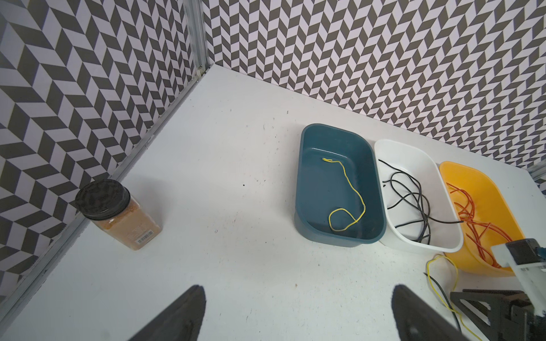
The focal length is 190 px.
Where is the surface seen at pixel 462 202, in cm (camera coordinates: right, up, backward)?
(45.9, -4.1, -51.5)

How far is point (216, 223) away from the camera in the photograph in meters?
0.336

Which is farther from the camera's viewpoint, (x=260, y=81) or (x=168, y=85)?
(x=260, y=81)

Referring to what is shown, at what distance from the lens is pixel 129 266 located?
0.897 ft

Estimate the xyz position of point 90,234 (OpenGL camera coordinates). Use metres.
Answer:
(-0.300, -0.069, -0.283)

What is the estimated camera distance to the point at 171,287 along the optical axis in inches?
10.73

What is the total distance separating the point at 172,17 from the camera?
0.435m

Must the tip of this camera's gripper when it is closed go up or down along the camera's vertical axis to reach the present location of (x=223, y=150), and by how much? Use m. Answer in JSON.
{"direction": "up", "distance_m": 0.124}

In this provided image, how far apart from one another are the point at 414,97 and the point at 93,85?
741mm

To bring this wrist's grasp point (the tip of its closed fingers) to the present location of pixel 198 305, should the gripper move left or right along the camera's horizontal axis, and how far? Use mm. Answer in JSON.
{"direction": "left", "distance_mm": 41}

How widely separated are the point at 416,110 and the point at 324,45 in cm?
34.4

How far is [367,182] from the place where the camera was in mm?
404

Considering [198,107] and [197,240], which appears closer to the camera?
[197,240]

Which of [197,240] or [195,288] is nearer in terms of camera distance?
[195,288]

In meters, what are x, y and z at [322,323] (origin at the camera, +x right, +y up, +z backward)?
(0.045, -0.199, -0.293)

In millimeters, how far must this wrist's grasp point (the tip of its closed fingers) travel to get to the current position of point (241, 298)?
233

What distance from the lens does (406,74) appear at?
1.735 feet

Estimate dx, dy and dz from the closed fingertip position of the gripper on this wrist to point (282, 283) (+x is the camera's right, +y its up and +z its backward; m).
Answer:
(-0.015, -0.099, -0.216)

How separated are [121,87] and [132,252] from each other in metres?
0.284

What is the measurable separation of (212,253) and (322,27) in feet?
1.789

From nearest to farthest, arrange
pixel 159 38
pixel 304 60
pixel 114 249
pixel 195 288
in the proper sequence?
pixel 195 288, pixel 114 249, pixel 159 38, pixel 304 60

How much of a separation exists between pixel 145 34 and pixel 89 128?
206 millimetres

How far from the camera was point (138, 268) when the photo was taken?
0.275 meters

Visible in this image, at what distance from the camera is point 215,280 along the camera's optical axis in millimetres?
290

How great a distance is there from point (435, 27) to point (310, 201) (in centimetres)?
48.5

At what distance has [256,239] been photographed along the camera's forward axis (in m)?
0.339

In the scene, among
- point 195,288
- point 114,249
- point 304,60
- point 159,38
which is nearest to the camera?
point 195,288
